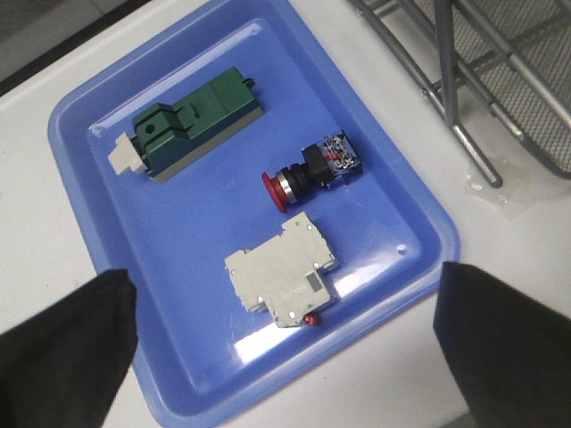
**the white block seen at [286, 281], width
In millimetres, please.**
74 mm.

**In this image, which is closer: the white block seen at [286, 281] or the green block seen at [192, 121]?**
The white block.

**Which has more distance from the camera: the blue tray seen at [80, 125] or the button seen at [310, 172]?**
The blue tray.

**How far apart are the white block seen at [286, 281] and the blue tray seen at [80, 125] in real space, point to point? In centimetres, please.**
26.0 cm.

